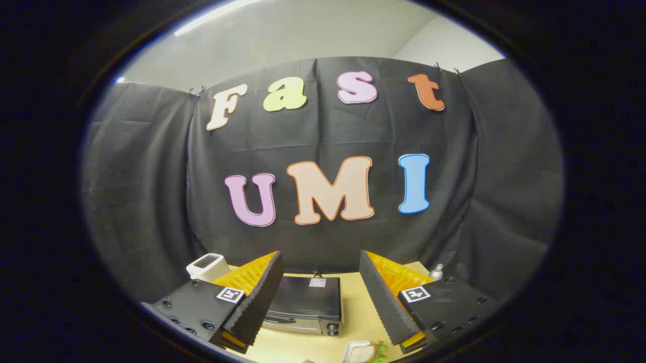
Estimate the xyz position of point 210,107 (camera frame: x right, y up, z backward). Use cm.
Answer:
(-72.6, 57.8, -71.4)

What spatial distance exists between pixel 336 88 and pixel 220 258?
3.544ft

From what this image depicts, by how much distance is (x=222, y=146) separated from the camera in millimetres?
723

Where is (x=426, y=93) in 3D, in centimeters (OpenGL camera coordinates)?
(52.3, 57.2, -60.0)

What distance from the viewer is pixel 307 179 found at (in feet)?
2.250

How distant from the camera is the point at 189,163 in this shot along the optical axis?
74.9 cm

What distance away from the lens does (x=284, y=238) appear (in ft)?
2.414

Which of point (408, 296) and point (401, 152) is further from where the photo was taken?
point (401, 152)

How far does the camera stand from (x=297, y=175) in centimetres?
68.7

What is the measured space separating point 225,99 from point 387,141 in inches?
36.65

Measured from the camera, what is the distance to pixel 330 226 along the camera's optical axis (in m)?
0.712

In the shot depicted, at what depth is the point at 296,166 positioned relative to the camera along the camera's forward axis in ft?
2.240

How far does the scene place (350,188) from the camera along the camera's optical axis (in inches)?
26.87

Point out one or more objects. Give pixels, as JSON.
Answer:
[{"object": "pale yellow table", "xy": [358, 312]}]

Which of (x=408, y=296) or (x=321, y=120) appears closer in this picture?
(x=408, y=296)

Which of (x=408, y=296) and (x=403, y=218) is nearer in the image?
(x=408, y=296)

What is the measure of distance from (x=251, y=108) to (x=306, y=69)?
14.77 inches

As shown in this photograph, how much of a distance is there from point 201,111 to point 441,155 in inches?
56.33
